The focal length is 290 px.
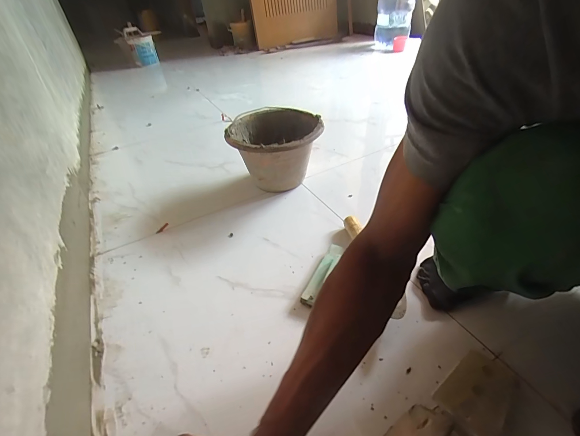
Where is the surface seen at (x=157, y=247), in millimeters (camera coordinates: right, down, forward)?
(-309, 68, 671)

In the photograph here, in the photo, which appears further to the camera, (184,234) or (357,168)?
(357,168)

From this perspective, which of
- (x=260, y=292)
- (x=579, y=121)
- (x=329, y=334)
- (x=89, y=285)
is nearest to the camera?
(x=579, y=121)

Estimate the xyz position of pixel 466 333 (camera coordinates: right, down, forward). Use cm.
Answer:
(28.8, 18.8, 46.9)

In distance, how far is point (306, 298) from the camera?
51.8cm

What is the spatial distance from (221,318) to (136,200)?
1.649 ft

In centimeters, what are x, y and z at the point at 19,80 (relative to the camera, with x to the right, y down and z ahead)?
(-65.2, -33.1, 69.5)

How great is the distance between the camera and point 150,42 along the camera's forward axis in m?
2.20

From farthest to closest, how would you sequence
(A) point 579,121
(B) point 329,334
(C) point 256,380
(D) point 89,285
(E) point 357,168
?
(E) point 357,168
(D) point 89,285
(C) point 256,380
(B) point 329,334
(A) point 579,121

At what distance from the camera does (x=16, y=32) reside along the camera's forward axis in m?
0.83

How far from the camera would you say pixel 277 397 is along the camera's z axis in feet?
0.98

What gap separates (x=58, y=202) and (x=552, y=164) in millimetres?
813

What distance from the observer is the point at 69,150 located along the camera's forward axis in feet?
2.84

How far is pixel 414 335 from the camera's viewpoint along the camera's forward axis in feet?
1.55

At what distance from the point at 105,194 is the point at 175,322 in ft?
1.83

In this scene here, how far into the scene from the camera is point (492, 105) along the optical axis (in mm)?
198

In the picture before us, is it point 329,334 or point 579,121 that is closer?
point 579,121

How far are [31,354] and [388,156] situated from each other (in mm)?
926

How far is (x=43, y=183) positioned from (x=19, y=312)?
1.095 feet

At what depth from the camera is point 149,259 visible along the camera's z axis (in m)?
0.64

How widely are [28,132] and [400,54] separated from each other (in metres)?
2.39

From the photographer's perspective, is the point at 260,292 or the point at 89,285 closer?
the point at 260,292

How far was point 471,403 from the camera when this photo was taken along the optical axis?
36.4 cm
